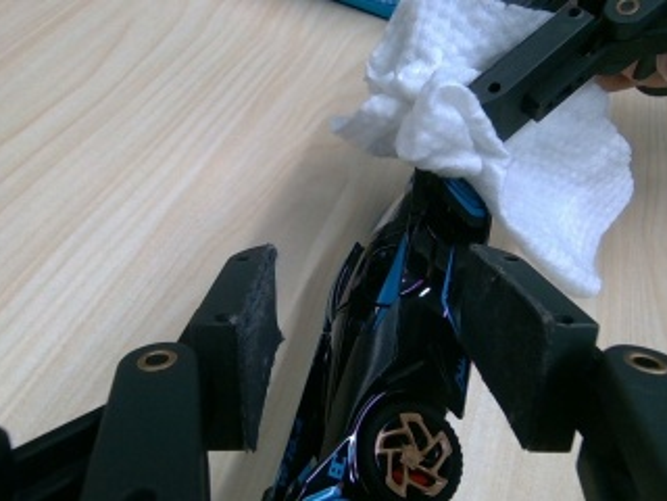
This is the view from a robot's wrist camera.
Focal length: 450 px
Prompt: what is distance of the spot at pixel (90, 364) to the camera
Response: 15.4 cm.

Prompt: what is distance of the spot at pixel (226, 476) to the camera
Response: 14.4 cm.

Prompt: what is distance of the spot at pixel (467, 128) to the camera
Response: 11.3 cm.

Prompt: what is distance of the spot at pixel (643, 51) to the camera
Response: 12.0 cm.

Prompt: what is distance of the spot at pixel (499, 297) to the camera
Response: 8.1 cm.

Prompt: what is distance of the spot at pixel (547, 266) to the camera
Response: 13.3 cm.

